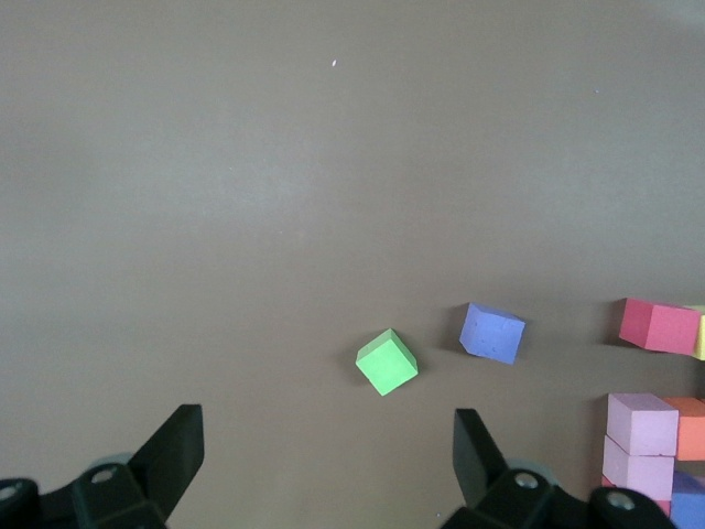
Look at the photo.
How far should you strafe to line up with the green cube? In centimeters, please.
5 cm right
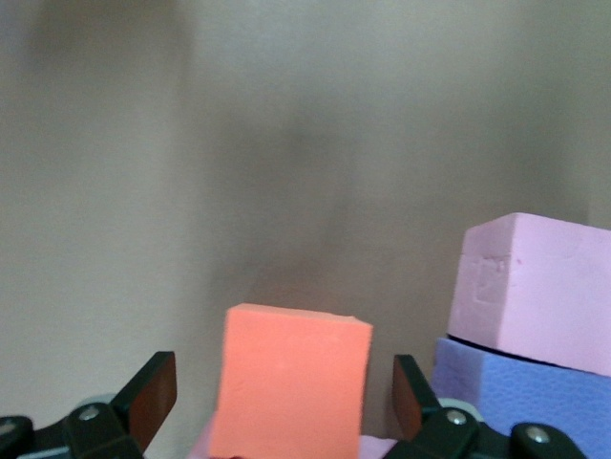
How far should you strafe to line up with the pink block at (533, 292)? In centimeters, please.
11 cm right
